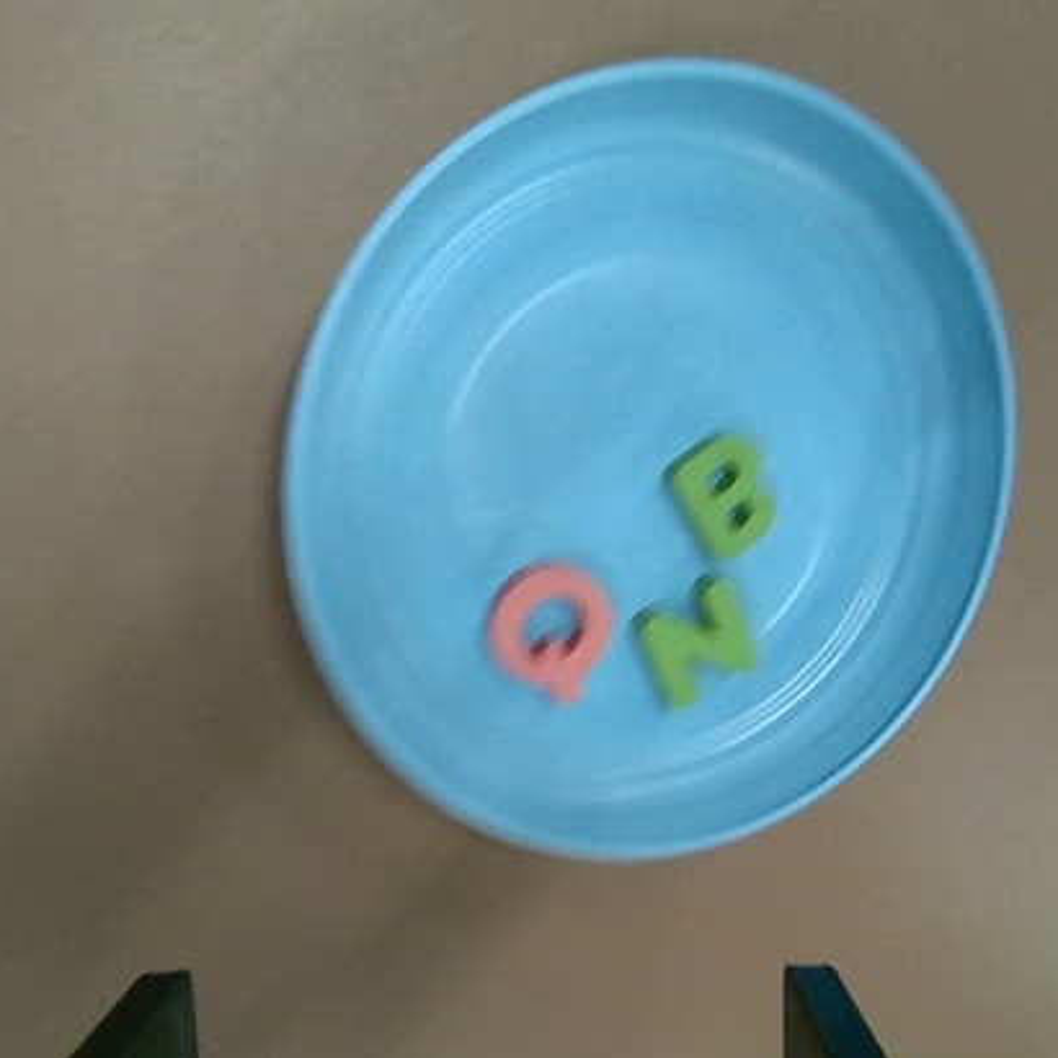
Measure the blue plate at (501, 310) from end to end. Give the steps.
Real size ≈ 19.4 cm
Opposite edges: (468, 821), (830, 99)
Apparent size = √((830 - 468)² + (821 - 99)²) = 808 px
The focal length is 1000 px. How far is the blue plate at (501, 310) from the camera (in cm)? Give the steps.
Depth = focal length × real size / apparent size = 1000 × 19.4 / 808 = 24.0 cm
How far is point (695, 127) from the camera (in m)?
0.236
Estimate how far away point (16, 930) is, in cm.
25.0
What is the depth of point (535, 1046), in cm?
31.0
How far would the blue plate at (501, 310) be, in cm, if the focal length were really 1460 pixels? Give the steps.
Depth = focal length × real size / apparent size = 1460 × 19.4 / 808 = 35.1 cm
